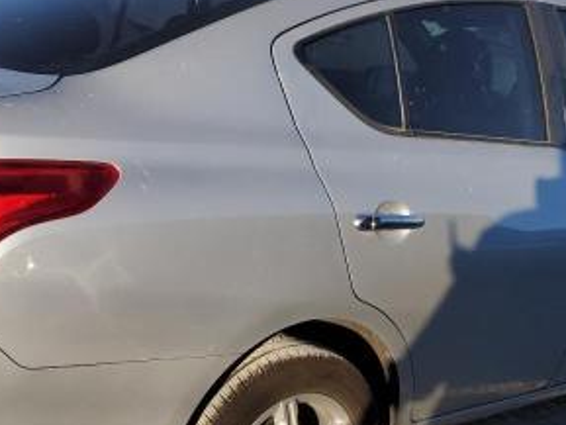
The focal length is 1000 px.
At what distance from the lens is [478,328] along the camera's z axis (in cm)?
302

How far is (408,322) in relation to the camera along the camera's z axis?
2.78 m

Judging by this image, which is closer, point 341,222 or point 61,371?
point 61,371

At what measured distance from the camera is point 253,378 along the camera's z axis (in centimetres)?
243

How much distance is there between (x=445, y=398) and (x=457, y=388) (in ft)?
0.17

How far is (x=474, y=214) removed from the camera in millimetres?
2900

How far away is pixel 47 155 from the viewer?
6.87ft

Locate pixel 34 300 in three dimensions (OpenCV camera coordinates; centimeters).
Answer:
(-50, 18, 202)

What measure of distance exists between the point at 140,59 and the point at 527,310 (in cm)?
150

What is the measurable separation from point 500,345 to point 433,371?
0.30 m

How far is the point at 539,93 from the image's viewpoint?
3.30 m

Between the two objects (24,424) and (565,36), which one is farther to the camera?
(565,36)

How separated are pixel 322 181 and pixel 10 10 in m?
1.06

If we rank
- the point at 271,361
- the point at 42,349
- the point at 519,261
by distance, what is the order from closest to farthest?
the point at 42,349 → the point at 271,361 → the point at 519,261

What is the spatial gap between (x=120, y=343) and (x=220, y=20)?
2.97ft

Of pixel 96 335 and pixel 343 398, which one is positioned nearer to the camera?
pixel 96 335

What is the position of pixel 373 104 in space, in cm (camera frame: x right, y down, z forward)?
(25, -29, 277)

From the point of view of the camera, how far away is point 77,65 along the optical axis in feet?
7.87

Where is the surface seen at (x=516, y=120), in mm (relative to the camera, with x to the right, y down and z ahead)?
(742, -292, 3204)

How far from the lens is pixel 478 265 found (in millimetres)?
2937

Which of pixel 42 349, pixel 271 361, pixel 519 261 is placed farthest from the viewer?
pixel 519 261

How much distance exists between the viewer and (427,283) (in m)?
2.79

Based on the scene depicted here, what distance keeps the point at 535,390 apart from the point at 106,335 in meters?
1.80
